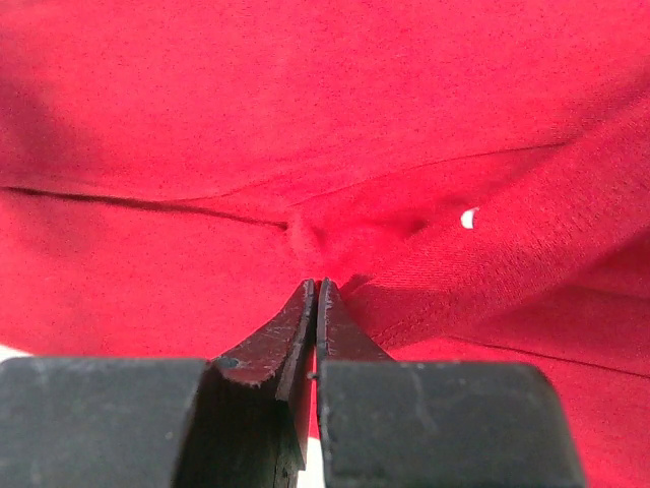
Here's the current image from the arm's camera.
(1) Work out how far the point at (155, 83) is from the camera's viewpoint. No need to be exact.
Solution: 8 in.
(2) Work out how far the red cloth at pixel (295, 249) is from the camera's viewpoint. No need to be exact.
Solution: 7 in.
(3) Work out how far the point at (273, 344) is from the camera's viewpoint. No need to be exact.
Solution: 3 in.
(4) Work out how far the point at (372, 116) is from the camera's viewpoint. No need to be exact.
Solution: 7 in.
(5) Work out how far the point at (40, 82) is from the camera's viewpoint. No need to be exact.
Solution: 9 in.
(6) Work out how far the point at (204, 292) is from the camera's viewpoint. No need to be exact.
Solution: 9 in.
